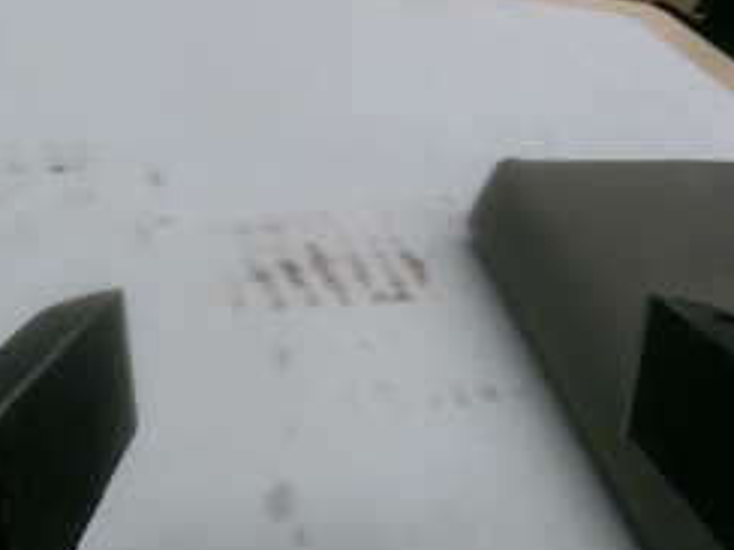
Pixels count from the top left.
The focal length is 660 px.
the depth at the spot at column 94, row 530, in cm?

13.5 cm

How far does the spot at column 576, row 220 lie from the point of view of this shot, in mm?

219 mm

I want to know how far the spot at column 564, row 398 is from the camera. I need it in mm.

204 mm

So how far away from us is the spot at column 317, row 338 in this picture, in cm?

19.4 cm

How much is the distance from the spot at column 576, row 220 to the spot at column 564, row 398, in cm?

5.8 cm

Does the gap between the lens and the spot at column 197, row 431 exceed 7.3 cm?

Yes

